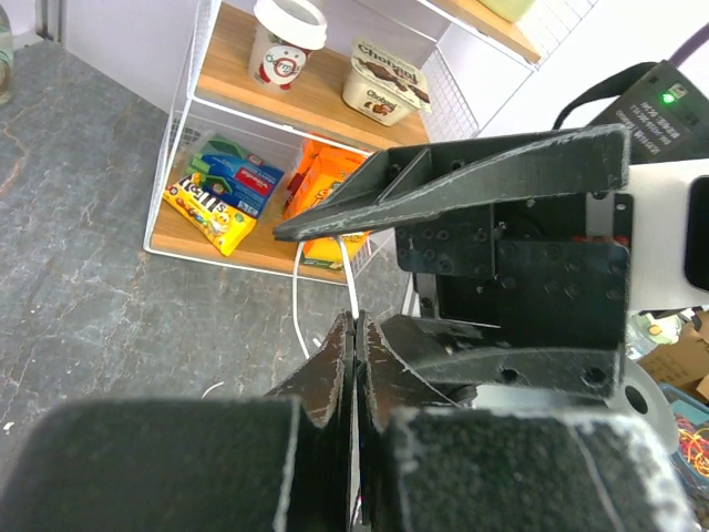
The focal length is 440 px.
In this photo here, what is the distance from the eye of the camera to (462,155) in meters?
0.181

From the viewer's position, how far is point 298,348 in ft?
1.931

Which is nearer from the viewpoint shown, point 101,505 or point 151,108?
point 101,505

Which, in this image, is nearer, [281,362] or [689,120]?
[689,120]

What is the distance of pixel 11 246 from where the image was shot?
0.476m

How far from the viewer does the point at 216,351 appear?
52.7 cm

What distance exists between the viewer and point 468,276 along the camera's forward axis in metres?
0.197

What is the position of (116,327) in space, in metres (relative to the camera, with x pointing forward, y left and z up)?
(0.484, 0.274, -0.068)

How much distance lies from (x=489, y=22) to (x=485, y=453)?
1.482 feet

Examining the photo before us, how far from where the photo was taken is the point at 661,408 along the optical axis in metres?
0.827

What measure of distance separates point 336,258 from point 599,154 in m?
0.532

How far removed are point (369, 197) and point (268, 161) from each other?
1.824 feet

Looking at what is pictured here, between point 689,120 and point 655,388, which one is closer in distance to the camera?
point 689,120

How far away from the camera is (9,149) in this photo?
541 millimetres

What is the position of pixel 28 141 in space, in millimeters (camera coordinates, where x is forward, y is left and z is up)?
(560, 434, 164)

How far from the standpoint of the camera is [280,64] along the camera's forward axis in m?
0.424

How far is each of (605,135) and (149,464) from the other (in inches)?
6.18
